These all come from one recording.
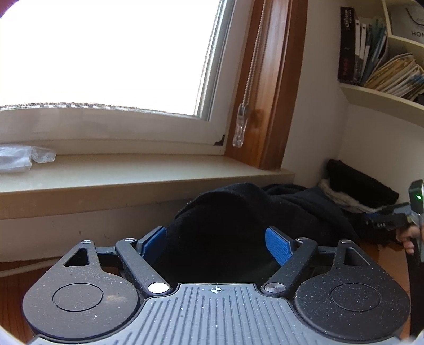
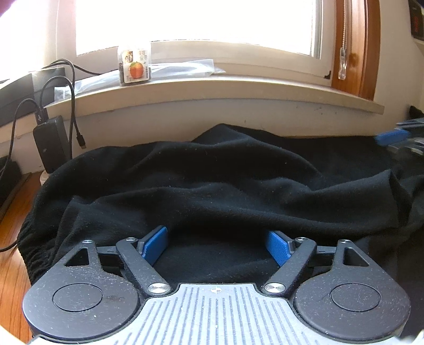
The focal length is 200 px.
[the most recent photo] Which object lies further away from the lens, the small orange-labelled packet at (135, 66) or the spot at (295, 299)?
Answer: the small orange-labelled packet at (135, 66)
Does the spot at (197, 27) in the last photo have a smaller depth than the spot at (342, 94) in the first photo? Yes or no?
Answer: yes
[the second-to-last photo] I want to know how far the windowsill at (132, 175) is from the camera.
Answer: 22.2 centimetres
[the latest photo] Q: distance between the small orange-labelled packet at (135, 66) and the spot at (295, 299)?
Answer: 29.5 centimetres
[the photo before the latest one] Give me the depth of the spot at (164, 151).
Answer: 35.7 centimetres
